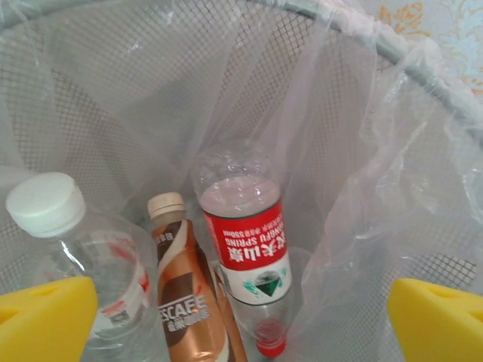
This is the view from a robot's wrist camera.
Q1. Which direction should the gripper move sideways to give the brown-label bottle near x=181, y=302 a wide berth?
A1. Right.

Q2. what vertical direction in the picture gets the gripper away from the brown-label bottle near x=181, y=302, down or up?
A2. Up.

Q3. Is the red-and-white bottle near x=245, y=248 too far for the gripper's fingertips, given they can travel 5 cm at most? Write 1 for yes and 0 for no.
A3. 1

